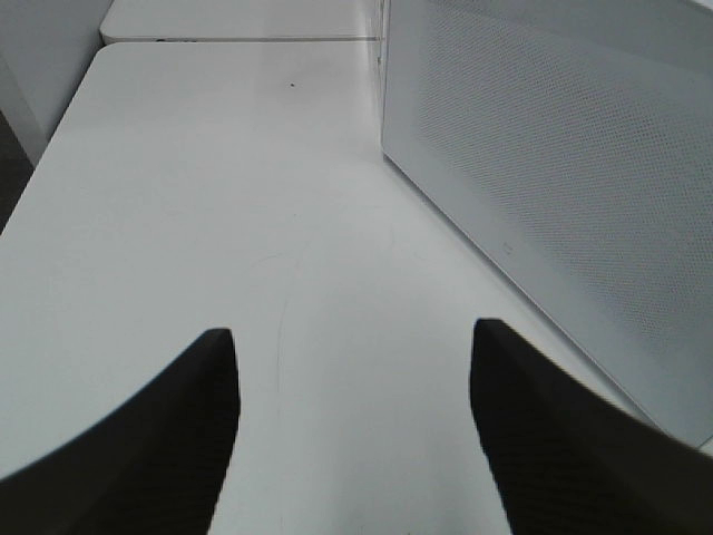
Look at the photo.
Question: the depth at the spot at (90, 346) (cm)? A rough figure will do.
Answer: Approx. 39 cm.

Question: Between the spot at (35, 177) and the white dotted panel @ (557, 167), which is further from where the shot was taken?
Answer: The spot at (35, 177).

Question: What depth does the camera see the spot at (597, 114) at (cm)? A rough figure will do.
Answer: Approx. 30 cm.

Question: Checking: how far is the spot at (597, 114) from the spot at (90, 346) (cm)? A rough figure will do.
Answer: Approx. 36 cm.

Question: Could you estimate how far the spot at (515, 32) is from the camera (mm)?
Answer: Approx. 328 mm.

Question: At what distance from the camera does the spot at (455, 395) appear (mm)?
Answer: Approx. 370 mm.

